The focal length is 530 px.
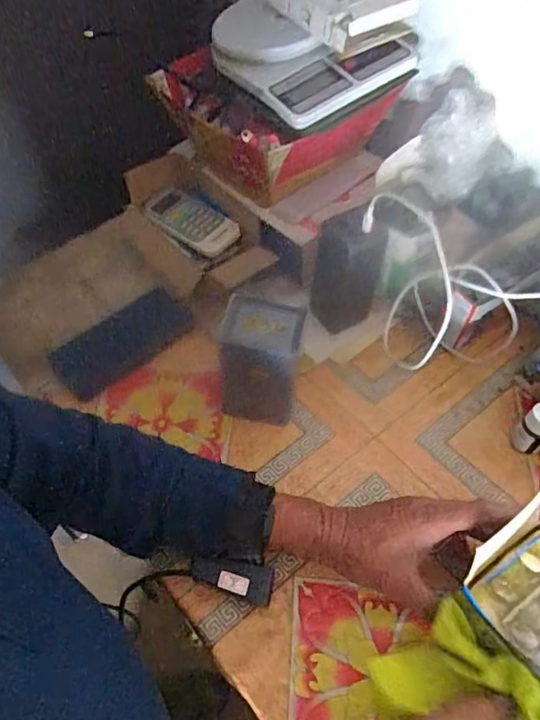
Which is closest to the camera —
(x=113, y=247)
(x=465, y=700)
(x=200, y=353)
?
(x=465, y=700)

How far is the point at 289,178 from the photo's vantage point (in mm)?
640

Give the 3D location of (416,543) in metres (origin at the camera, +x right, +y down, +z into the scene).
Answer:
(0.116, 0.149, 0.422)

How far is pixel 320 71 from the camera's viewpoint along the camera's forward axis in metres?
0.600

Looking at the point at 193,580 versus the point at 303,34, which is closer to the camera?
the point at 193,580

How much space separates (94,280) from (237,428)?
12.75 inches

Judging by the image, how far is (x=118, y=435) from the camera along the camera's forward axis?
42.7 centimetres

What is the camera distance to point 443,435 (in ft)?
1.838

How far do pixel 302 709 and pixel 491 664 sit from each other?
0.493 feet

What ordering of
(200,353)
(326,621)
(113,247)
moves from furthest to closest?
(113,247) > (200,353) > (326,621)

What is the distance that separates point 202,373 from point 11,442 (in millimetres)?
271

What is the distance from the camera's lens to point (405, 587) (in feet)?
1.371

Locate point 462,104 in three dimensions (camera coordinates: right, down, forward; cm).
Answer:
(18.7, -24.7, 57.7)

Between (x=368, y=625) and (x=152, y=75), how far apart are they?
0.623 meters

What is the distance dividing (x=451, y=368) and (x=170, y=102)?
45.6 centimetres

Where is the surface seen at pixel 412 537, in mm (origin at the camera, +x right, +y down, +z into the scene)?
(113, 144, 421)

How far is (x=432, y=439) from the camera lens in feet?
1.833

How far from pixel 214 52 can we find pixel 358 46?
170 mm

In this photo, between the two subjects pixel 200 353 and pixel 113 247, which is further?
pixel 113 247

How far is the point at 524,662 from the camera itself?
0.354 metres

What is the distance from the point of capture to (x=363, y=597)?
0.458 m

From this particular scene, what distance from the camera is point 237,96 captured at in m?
0.625
